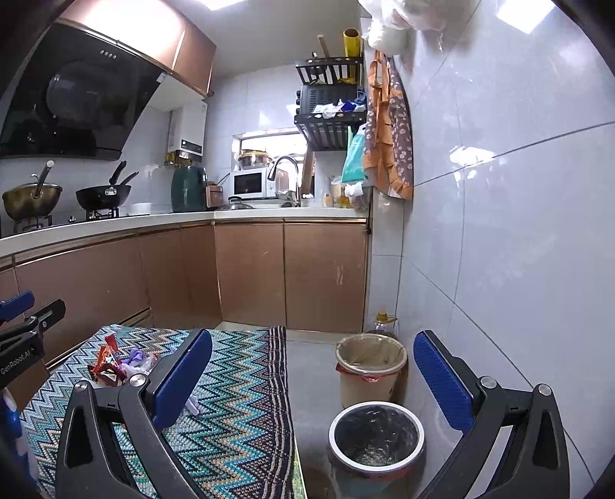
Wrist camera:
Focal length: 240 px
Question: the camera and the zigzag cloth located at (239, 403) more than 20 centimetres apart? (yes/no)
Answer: yes

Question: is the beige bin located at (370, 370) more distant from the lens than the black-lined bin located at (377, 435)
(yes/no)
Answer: yes

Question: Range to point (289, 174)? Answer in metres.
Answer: about 1.713 metres

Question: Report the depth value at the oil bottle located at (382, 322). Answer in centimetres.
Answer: about 98.5 centimetres

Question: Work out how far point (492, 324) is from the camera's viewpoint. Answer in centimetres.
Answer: about 29.4 centimetres

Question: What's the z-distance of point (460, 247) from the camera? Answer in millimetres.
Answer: about 437 millimetres

